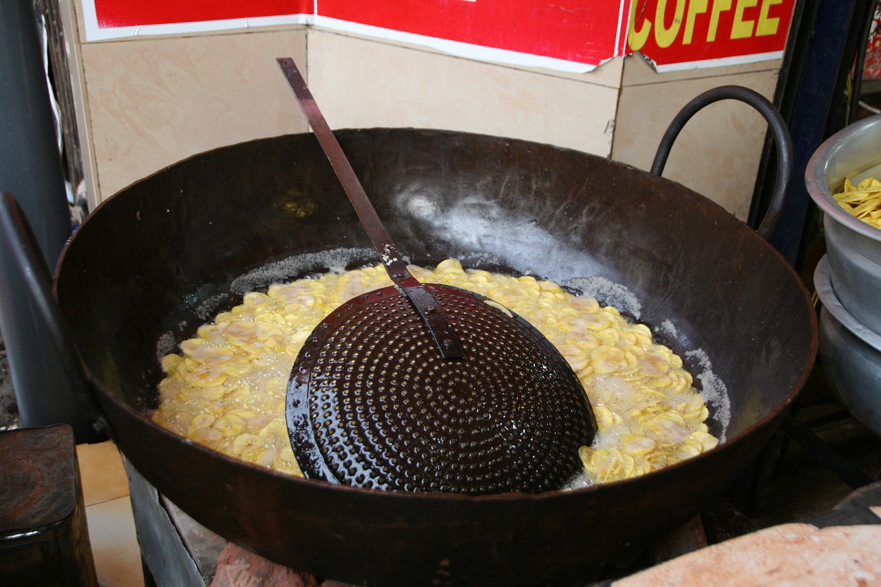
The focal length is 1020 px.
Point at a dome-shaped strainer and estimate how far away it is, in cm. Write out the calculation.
Location: (430, 380)
Edge pixels: (279, 62), (535, 489)
Apparent size = sqrt((535 - 279)**2 + (489 - 62)**2) = 498 px
Actual size ~ 45.9 cm
Depth = focal length * actual size / apparent size = 1020 * 45.9 / 498 = 94.0 cm
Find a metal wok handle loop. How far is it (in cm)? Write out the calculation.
Location: (774, 129)
Edge pixels: (690, 101), (789, 184)
Apparent size = sqrt((789 - 690)**2 + (184 - 101)**2) = 129 px
Actual size ~ 13.5 cm
Depth = focal length * actual size / apparent size = 1020 * 13.5 / 129 = 106.7 cm
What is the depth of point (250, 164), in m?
1.25
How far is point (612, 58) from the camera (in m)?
1.25
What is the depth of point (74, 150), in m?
1.43
